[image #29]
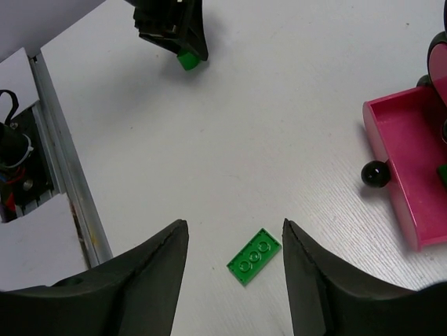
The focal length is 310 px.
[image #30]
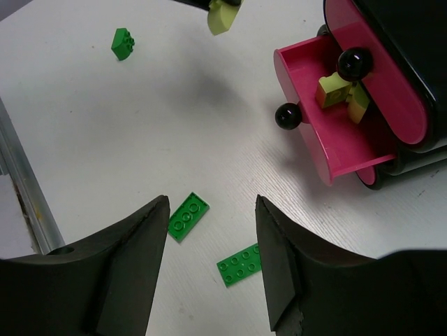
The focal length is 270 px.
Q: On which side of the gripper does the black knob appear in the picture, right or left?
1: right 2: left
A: 1
